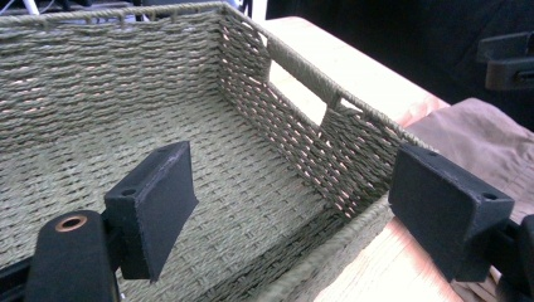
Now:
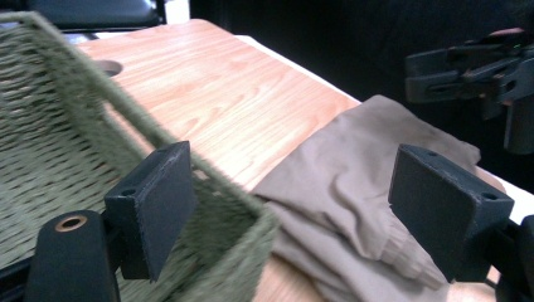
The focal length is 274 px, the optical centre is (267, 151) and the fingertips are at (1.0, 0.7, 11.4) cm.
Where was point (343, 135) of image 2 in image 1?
[440, 129]
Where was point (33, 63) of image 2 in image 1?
[212, 40]
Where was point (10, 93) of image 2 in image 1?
[193, 61]
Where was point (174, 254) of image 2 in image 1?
[307, 197]
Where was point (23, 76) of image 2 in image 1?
[204, 48]
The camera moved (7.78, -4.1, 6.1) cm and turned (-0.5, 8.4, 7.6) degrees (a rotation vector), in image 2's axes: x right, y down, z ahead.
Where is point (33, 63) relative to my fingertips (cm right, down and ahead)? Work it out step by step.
Match in image 1: (212, 40)
Lens distortion: small
Corrected for the turn = (212, 40) rotated by (0.5, -8.4, -7.6) degrees = (153, 43)
Shift in x = 153 - 33 = 120 px
Pixels from centre = 153 - 267 = -114 px
Depth = (focal length * move right - pixels from centre * move ahead) / shift = (274 * 7.78 - (-114) * 6.1) / 120 = (2131.72 - (-695.4)) / 120 = 2827.12 / 120 = 23.6 cm
Right of the camera ≈ -20.4 cm
Down from the camera ≈ -7.6 cm
From the fingertips = (right, down, depth) - fingertips = (-20.4, -7.6, 23.6) - (1.0, 0.7, 11.4) = (-21.4, -8.3, 12.2) cm
Between the fingers? no
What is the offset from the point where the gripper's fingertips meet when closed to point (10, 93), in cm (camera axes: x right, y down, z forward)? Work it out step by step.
Match in image 1: (193, 61)
Lens distortion: small
Corrected for the turn = (193, 61) rotated by (0.5, -8.4, -7.6) degrees = (135, 67)
Shift in x = 135 - 10 = 125 px
Pixels from centre = 135 - 267 = -132 px
Depth = (focal length * move right - pixels from centre * move ahead) / shift = (274 * 7.78 - (-132) * 6.1) / 125 = (2131.72 - (-805.2)) / 125 = 2936.92 / 125 = 23.5 cm
Right of the camera ≈ -22.2 cm
Down from the camera ≈ -5.0 cm
From the fingertips = (right, down, depth) - fingertips = (-22.2, -5.0, 23.5) - (1.0, 0.7, 11.4) = (-23.2, -5.7, 12.1) cm
Between the fingers? no
